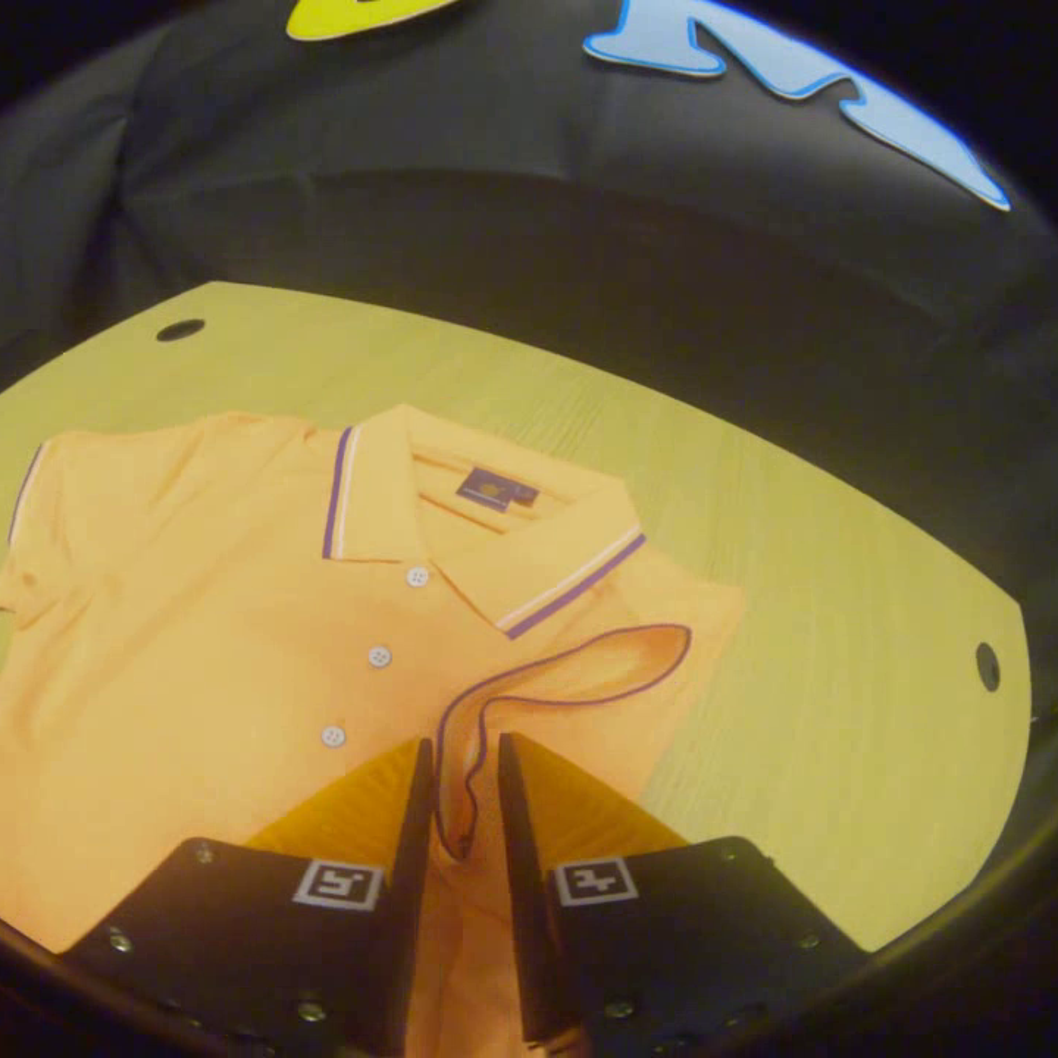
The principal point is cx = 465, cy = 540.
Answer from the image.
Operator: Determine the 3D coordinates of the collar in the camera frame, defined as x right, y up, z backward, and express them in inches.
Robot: [1.2, -0.6, -8.8]
